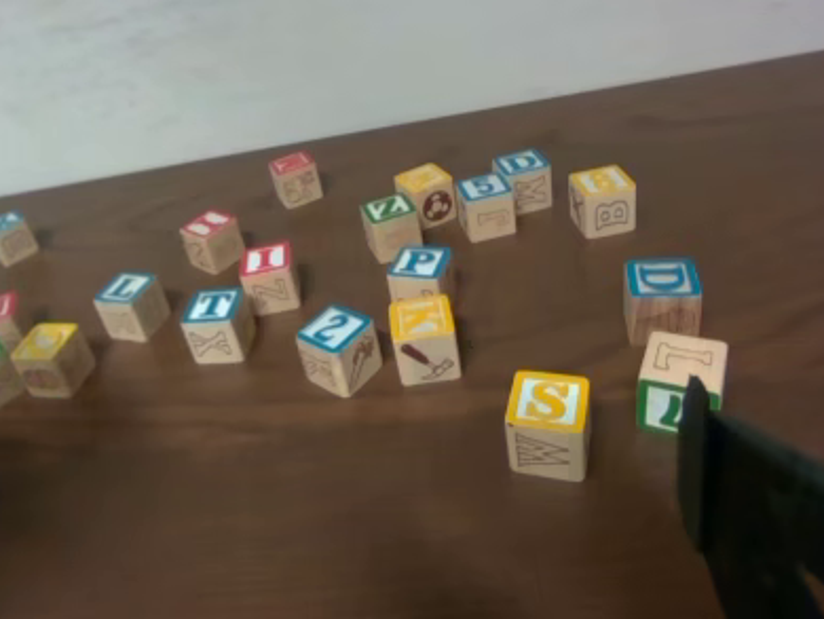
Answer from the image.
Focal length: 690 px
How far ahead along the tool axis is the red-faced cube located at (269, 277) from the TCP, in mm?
Approx. 283 mm
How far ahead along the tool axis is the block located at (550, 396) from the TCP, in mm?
Approx. 151 mm
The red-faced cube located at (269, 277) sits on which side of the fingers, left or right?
Left
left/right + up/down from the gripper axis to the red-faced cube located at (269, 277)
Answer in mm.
Left by 34 mm; down by 117 mm
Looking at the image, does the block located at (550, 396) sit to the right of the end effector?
Yes
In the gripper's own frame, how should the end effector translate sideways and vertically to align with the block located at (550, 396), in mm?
Right by 89 mm; down by 101 mm
